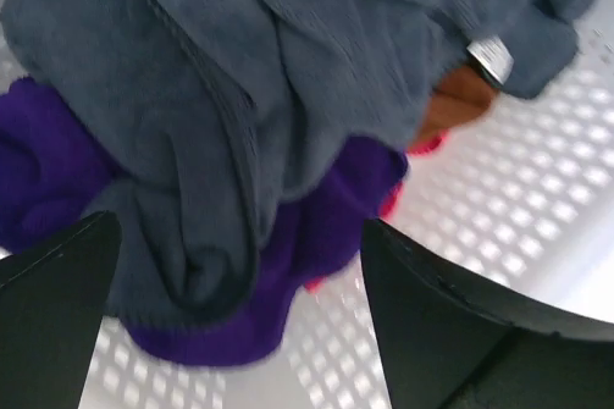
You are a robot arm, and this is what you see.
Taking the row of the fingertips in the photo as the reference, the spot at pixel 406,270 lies below it.
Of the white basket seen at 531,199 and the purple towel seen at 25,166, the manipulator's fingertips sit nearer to the purple towel.
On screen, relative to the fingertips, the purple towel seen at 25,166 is higher.
